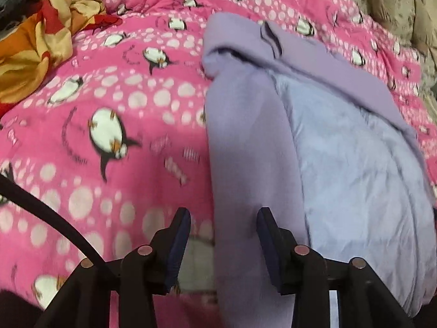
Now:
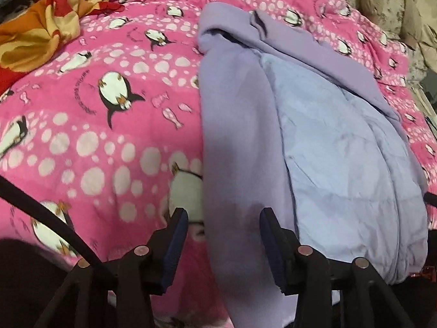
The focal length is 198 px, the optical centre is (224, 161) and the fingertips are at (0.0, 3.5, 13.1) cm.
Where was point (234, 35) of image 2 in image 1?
[244, 54]
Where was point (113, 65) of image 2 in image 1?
[105, 99]
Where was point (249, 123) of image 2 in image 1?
[265, 172]
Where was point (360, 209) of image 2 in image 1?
[379, 252]
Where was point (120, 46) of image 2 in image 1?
[114, 71]
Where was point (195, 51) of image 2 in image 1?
[200, 74]
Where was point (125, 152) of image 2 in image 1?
[123, 213]
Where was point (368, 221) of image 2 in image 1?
[385, 264]
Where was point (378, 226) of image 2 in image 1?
[395, 267]
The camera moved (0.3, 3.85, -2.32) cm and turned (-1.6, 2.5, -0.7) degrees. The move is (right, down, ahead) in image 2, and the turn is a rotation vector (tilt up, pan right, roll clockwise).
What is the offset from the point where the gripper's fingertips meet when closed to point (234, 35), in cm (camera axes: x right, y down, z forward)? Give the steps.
Match in image 1: (244, 54)
Lens distortion: too large to triangulate
Depth by eye ≈ 22.3 cm
Right of the camera ≈ 1.3 cm
Down from the camera ≈ -16.6 cm
Offset = (right, down, depth) - fingertips = (1.3, -16.6, 22.3) - (0.0, 3.5, 13.1) = (1.3, -20.1, 9.2) cm
Would the fingertips close on that exact spot? no
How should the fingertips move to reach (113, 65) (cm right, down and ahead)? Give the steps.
Match in image 1: (105, 99)
Lens distortion: too large to triangulate
Depth by eye ≈ 16.5 cm
Right of the camera ≈ -11.5 cm
Down from the camera ≈ -9.9 cm
Offset = (right, down, depth) - fingertips = (-11.5, -9.9, 16.5) - (0.0, 3.5, 13.1) = (-11.5, -13.4, 3.4) cm
Would the fingertips close on that exact spot? no
